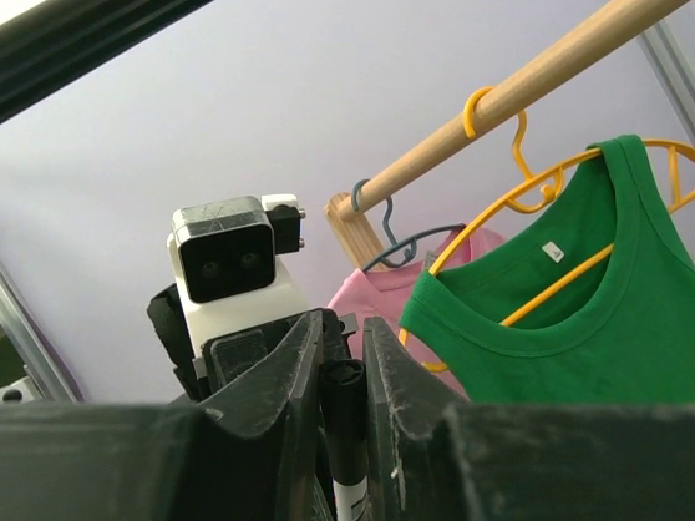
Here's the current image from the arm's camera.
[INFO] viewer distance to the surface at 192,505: 0.038m.
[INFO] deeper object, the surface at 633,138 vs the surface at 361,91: The surface at 361,91.
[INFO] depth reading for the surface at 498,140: 0.744m.
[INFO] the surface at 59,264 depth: 0.693m.
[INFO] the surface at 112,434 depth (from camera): 0.032m.
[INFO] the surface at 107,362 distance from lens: 0.701m.
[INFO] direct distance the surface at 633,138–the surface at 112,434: 0.495m.
